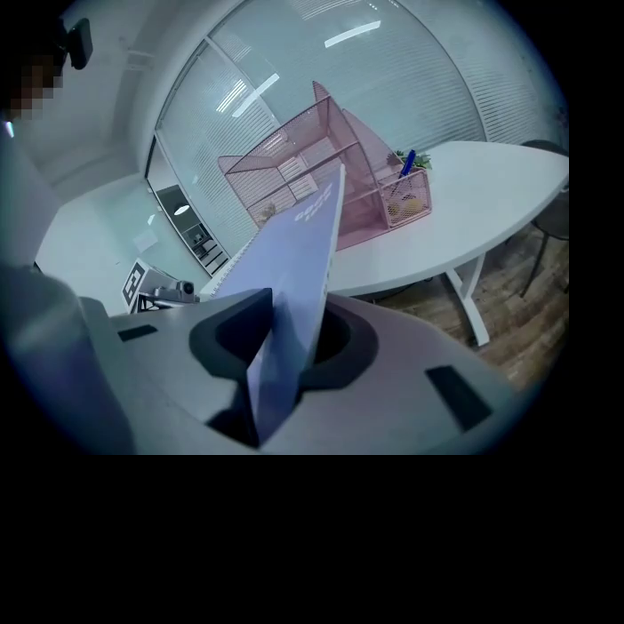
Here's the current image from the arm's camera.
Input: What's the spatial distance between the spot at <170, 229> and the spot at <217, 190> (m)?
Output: 1.390
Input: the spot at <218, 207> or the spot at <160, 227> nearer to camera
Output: spot at <218, 207>
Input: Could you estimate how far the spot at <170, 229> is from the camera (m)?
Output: 1.651
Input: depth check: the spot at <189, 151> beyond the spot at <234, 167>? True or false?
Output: True
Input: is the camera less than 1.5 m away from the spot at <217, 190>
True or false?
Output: True
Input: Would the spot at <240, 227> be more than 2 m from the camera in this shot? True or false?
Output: False
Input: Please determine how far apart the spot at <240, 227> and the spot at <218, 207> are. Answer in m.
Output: 0.262
